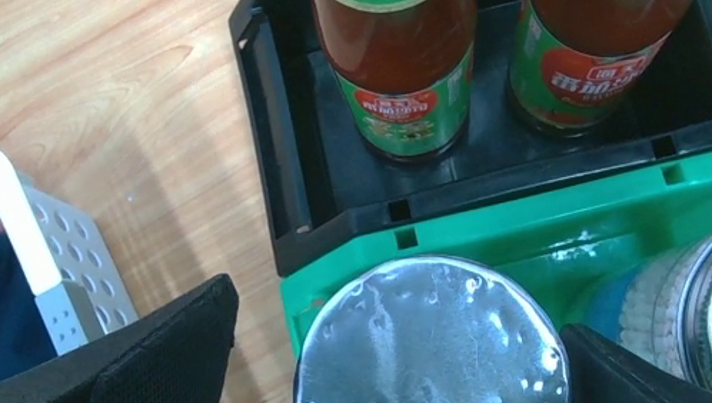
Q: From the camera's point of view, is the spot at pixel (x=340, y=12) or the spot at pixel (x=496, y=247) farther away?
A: the spot at pixel (x=496, y=247)
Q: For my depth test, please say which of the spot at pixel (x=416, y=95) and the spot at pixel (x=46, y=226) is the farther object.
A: the spot at pixel (x=46, y=226)
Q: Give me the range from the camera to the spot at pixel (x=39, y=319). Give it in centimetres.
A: 23.9 cm
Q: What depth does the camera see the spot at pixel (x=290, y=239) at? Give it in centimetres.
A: 24.4 cm
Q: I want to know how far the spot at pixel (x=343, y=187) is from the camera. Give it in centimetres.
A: 29.3 cm
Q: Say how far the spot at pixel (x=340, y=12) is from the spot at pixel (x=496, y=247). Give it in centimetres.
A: 10.0 cm
